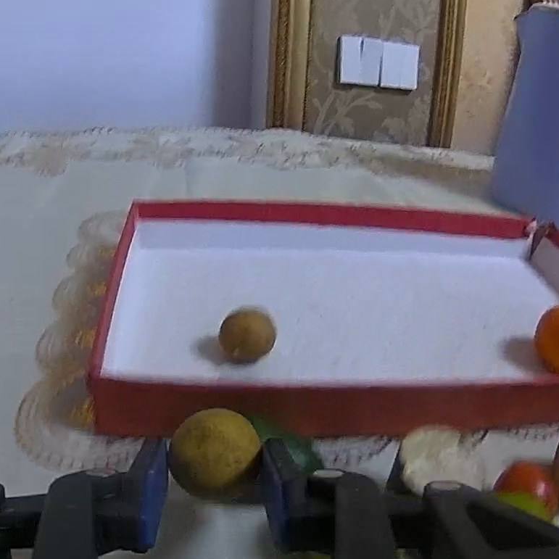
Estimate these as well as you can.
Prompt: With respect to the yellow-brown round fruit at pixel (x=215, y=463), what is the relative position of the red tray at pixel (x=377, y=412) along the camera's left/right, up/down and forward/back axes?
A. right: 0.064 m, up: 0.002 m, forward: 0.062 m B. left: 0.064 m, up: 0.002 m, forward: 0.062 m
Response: A.

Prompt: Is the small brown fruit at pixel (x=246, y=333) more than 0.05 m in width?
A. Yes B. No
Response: B.

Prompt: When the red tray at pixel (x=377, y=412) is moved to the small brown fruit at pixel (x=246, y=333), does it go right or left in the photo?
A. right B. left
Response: B.

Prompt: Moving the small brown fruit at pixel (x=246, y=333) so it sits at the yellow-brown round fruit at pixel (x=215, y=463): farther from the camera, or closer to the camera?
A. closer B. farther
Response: A.

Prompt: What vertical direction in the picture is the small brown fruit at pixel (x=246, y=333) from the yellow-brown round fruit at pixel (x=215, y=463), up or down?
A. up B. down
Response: A.

